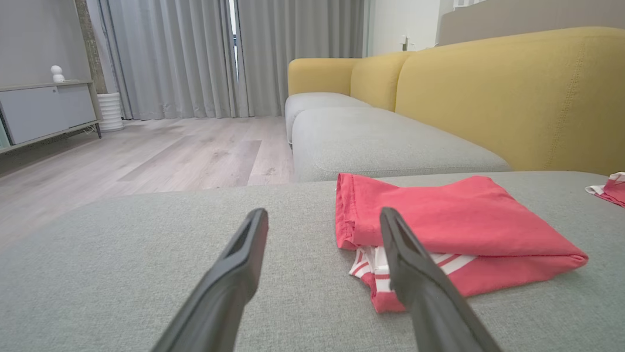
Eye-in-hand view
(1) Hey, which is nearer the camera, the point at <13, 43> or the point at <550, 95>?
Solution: the point at <550, 95>
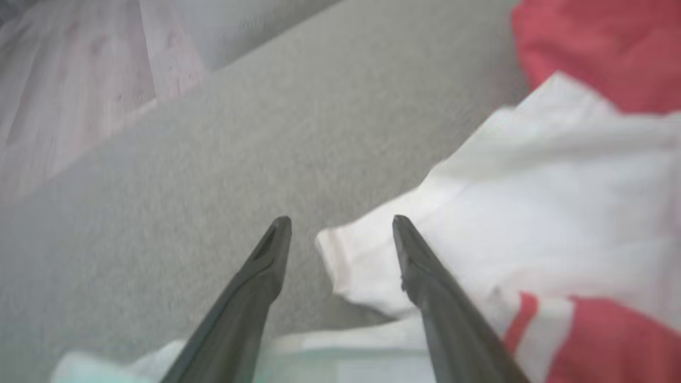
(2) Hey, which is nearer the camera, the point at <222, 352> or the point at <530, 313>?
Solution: the point at <222, 352>
